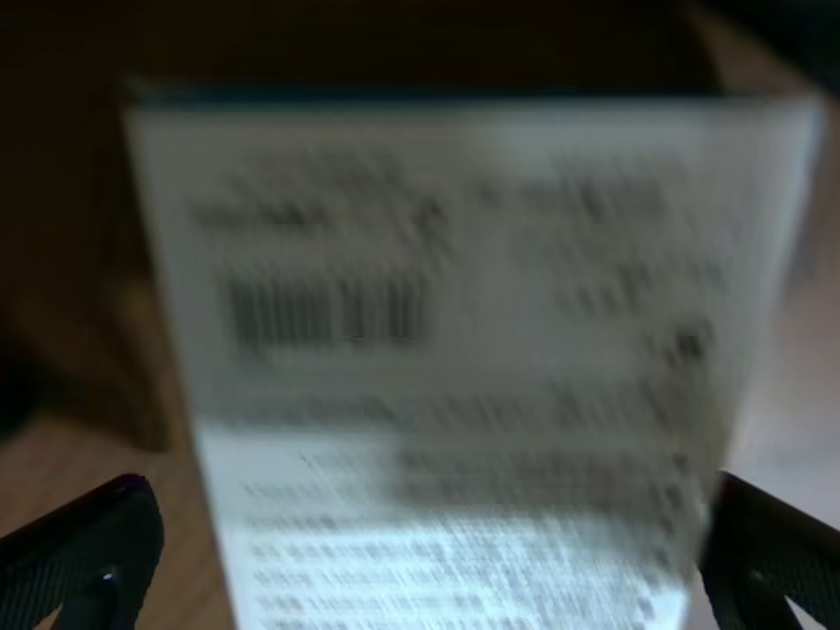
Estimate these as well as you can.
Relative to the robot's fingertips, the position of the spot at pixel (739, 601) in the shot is lower.
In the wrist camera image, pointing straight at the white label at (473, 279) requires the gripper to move up.
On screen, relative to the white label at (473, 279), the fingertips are lower.
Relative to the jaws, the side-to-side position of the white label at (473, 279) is 0.7 cm right.
